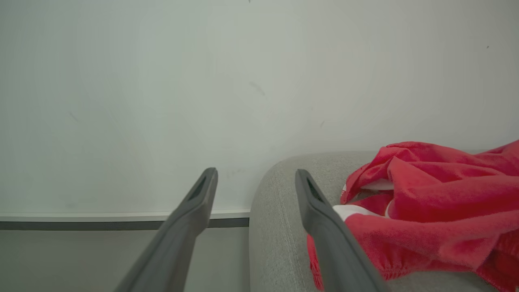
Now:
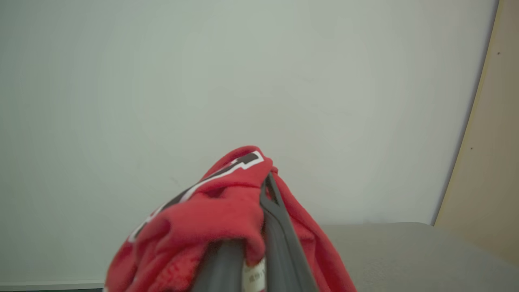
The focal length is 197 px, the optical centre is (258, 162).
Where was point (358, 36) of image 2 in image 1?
out of view
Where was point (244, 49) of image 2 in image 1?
out of view
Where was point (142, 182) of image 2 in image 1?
[214, 86]
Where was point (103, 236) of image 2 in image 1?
[178, 160]
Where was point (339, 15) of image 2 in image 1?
out of view
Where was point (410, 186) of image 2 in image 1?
out of view
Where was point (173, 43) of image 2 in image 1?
out of view
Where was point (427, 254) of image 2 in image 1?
out of view
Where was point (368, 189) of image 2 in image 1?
out of view
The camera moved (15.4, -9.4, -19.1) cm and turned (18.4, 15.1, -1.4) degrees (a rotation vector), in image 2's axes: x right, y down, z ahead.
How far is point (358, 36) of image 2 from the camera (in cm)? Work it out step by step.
In image 1: out of view, so can't triangulate
Estimated depth ≈ 68.9 cm
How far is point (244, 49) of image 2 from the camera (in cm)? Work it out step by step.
In image 1: out of view, so can't triangulate
Estimated depth ≈ 60.2 cm
